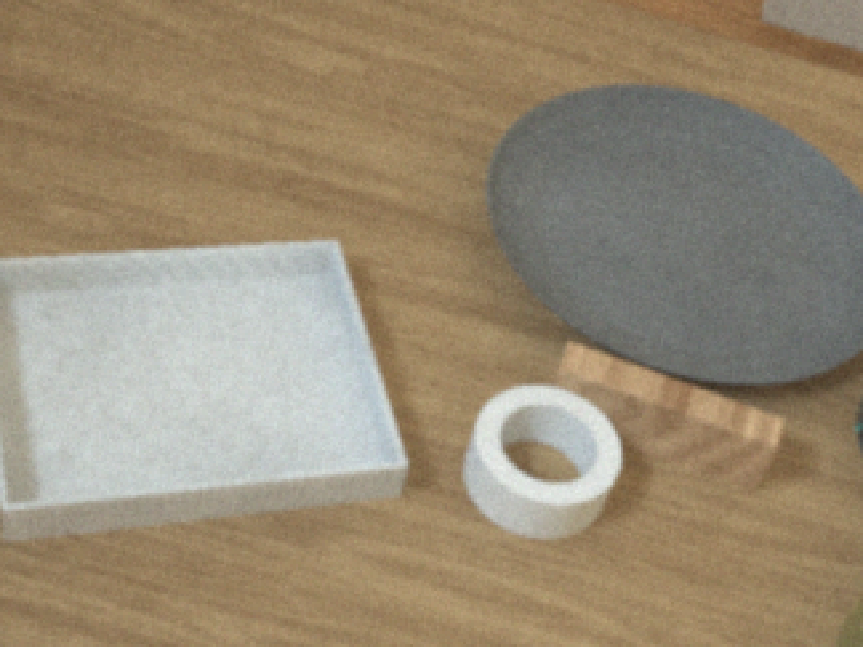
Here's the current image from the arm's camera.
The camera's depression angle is 46 deg.
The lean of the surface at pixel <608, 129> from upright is 69 deg.
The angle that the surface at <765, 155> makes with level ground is 24 deg.
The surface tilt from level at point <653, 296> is 0 deg.
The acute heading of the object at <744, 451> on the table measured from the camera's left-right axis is 18 deg.
